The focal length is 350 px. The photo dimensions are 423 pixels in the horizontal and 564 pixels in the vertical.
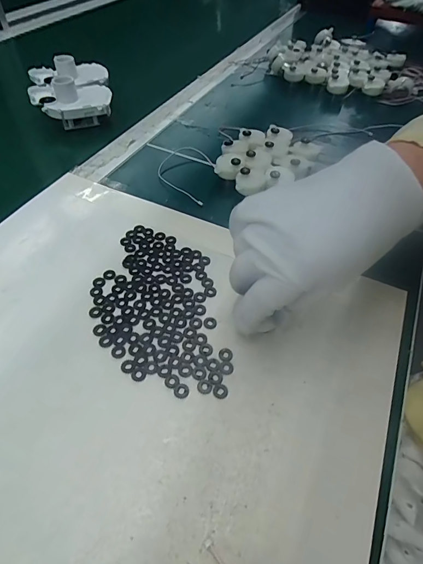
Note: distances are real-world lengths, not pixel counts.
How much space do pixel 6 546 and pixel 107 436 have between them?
7.3 cm

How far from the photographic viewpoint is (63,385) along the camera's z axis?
0.250m

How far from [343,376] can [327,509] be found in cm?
9.0

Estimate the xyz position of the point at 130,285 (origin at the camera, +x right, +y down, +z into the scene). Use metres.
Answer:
(-0.071, 0.003, 0.307)

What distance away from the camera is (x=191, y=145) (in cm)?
44.8

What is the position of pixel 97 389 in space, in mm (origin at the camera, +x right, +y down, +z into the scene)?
(-81, 76, 248)

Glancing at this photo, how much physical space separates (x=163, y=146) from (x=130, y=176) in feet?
0.241

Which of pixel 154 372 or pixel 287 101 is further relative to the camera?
pixel 287 101

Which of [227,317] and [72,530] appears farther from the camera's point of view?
[227,317]

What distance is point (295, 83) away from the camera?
0.557m

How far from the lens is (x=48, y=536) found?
0.642 feet

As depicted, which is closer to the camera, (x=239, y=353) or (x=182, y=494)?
(x=182, y=494)

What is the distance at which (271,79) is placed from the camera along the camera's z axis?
22.93 inches

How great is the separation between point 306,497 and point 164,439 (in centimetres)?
9.4

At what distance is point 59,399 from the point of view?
0.799 feet

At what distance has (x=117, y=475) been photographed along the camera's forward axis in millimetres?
216

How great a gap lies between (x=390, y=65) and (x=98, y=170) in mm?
539

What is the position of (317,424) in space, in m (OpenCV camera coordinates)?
(0.072, 0.097, 0.238)

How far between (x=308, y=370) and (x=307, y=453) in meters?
0.059

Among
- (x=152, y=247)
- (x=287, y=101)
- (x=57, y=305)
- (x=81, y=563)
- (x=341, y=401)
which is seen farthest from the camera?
(x=287, y=101)

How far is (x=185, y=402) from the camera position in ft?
0.802

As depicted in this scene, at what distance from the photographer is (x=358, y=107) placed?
1.742 ft

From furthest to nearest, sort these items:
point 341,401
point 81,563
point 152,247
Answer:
point 152,247
point 341,401
point 81,563
